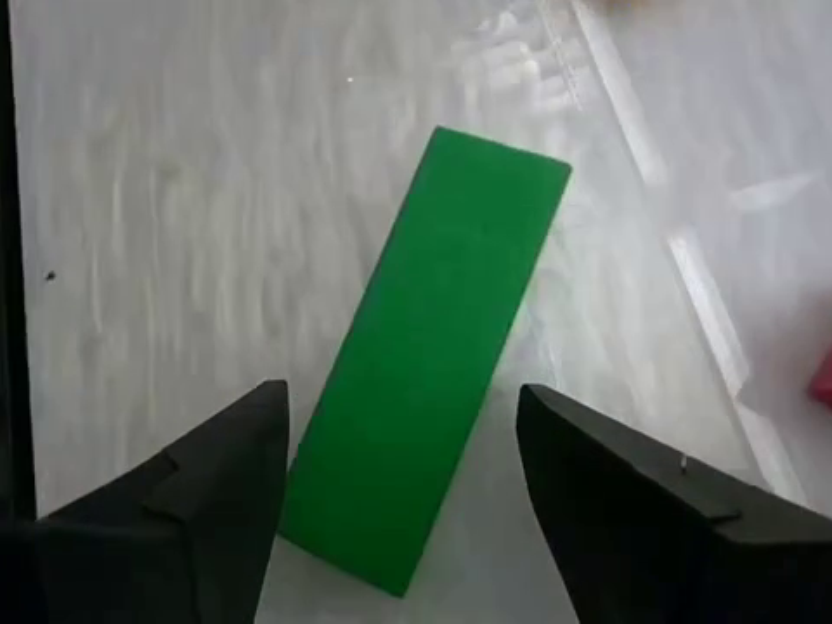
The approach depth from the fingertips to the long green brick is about 0.2 inches.
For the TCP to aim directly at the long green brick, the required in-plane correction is 0.2 inches to the right and 0.4 inches up.
